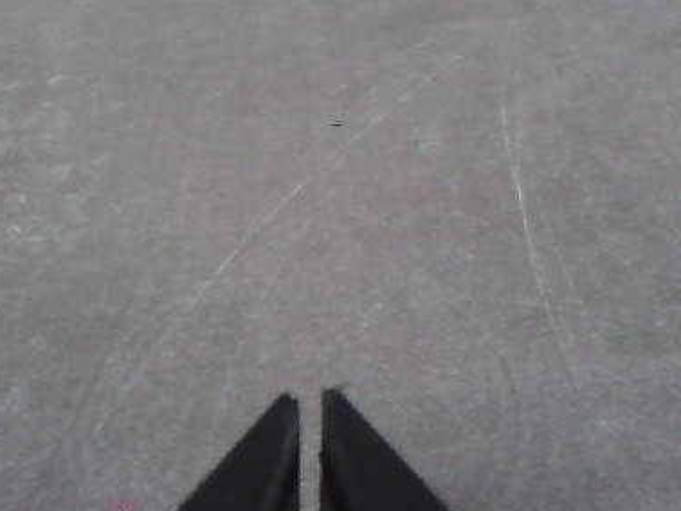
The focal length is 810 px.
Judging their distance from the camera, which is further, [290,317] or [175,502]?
[290,317]

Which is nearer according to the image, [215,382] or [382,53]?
[215,382]

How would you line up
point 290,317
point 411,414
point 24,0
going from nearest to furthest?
point 411,414 < point 290,317 < point 24,0

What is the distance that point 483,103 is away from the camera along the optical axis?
0.475 m

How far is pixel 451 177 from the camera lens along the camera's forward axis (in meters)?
0.409

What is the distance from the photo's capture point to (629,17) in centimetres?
58.3

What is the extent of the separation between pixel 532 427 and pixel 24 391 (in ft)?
0.587

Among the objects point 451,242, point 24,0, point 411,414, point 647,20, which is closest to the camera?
point 411,414

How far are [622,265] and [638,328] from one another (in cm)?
4.0

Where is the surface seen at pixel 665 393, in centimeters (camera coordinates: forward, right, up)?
(29.0, 11.2, -4.8)

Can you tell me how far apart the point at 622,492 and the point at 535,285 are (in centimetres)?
10.2

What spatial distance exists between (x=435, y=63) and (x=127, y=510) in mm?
362

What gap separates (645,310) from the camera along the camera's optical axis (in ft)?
1.065

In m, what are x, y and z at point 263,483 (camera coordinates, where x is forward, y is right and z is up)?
(0.093, -0.009, -0.026)

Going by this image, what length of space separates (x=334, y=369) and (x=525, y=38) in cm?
34.3

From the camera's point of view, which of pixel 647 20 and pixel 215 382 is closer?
pixel 215 382

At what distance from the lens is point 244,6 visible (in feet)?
2.031

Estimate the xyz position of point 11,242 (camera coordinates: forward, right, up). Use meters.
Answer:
(0.367, -0.151, 0.006)

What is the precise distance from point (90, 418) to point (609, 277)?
0.212m

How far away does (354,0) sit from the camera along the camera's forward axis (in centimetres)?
62.5

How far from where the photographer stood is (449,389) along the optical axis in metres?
0.292

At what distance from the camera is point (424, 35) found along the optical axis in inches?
22.23

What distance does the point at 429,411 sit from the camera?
0.283 metres
